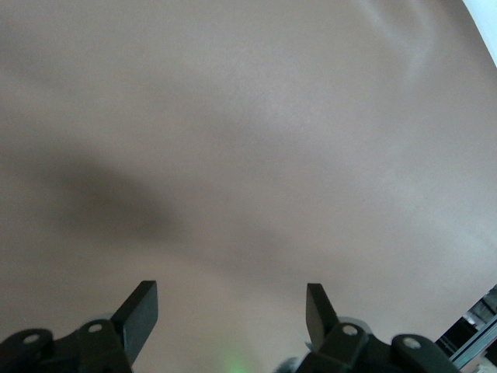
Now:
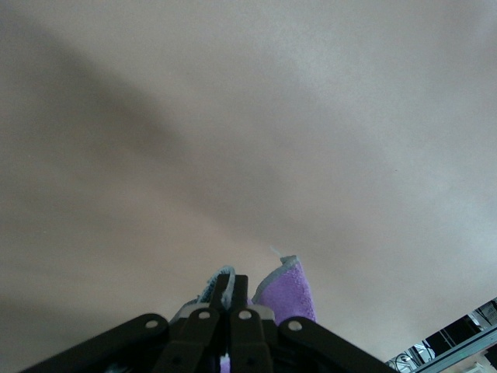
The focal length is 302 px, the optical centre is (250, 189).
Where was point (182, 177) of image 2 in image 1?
[162, 243]
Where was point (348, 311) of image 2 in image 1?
hidden
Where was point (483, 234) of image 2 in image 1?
[455, 242]
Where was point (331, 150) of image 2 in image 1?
[301, 193]
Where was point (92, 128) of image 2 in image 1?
[67, 213]
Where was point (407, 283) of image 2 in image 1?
[396, 300]
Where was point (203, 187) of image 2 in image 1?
[184, 248]
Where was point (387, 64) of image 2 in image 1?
[336, 112]
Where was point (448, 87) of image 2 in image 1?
[394, 122]
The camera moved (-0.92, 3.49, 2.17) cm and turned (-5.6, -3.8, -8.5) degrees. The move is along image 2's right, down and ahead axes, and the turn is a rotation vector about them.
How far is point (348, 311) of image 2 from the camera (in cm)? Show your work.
Same point in image 1: hidden, so can't triangulate
Depth: about 85.3 cm
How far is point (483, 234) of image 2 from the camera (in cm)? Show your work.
Same point in image 1: (455, 242)
Lens distortion: small
Without the rotation = (455, 242) rotated by (5.6, 3.8, 8.5) degrees = (473, 246)
Disparity in y = 246 - 234 = 12 px
Pixels from centre = 246 - 189 = 57 px
Depth = (focal length * move down - pixels from centre * move ahead) / disparity = (302 * 3.49 - 57 * 2.17) / 12 = (1053.98 - 123.69) / 12 = 930.29 / 12 = 77.5 cm
